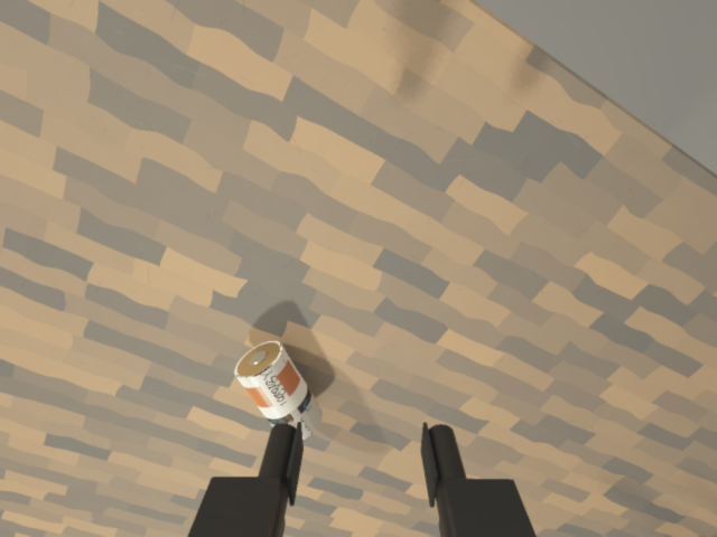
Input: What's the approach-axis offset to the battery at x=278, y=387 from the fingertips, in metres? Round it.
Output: 0.08 metres.
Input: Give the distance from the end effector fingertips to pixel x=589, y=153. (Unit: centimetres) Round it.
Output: 18 centimetres.
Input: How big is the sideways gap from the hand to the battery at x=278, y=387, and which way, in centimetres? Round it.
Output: Left: 5 centimetres.
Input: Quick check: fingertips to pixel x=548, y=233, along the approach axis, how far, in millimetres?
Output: 112 millimetres.
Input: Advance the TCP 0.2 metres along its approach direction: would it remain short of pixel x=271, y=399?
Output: No.
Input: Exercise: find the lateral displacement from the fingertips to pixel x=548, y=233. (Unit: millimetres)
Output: Right: 109 millimetres.
